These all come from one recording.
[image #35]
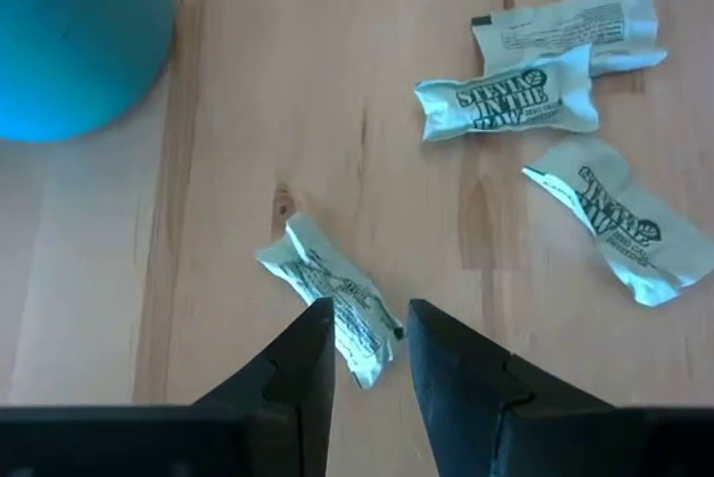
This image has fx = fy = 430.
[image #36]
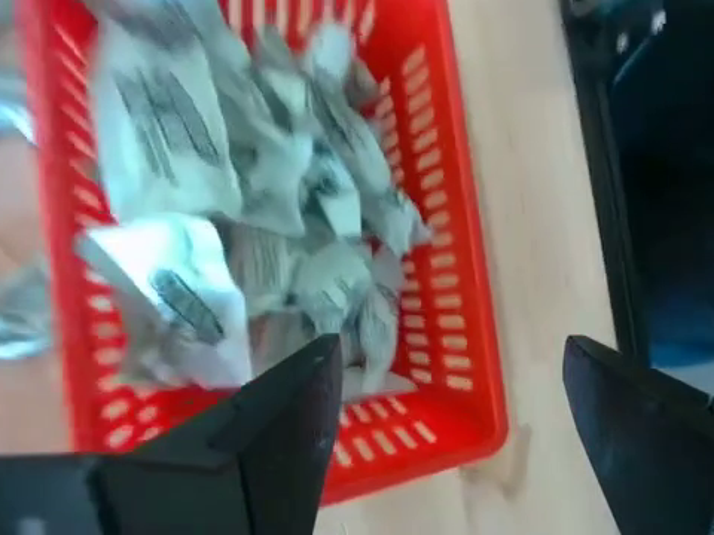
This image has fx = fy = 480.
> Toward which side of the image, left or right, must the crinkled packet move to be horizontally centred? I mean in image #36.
right
